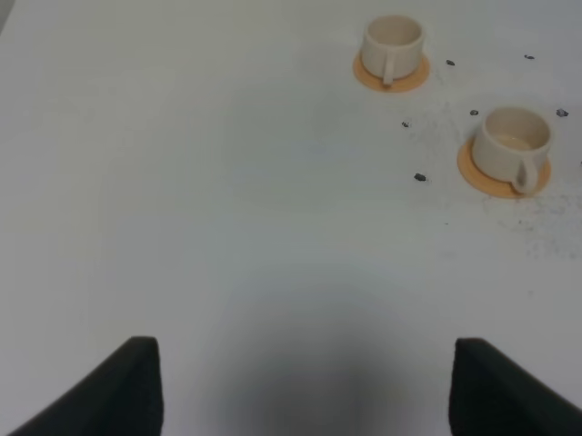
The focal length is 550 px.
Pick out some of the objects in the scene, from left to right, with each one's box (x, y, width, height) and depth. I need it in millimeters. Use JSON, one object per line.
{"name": "round orange coaster", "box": [353, 53, 77, 40], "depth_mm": 512}
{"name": "beige cup", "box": [361, 15, 64, 70], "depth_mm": 480}
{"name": "round orange coaster", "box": [457, 138, 94, 61], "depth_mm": 448}
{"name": "beige cup", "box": [472, 107, 81, 86], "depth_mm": 448}

